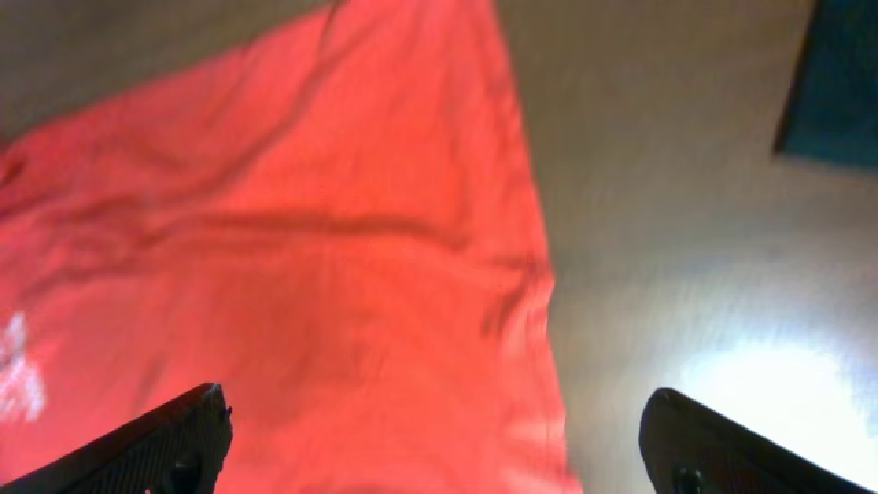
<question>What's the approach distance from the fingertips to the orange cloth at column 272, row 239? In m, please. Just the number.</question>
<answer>0.275</answer>
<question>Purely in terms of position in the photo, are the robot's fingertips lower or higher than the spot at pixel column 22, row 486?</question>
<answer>higher</answer>
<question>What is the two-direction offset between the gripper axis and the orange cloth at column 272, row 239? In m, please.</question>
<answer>0.141 left, 0.082 down</answer>
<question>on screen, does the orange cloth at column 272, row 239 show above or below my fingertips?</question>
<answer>above</answer>
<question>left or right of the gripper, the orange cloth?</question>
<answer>left</answer>
